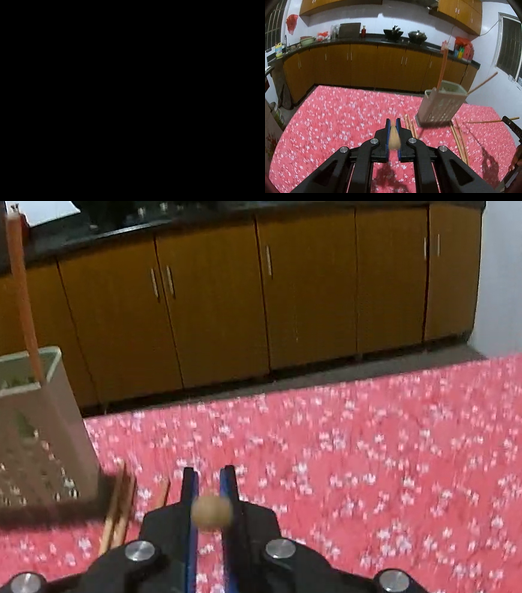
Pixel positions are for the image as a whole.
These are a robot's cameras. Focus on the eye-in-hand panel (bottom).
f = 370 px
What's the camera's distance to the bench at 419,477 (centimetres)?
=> 29.0
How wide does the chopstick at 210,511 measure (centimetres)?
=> 1.1
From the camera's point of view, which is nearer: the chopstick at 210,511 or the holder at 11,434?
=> chopstick
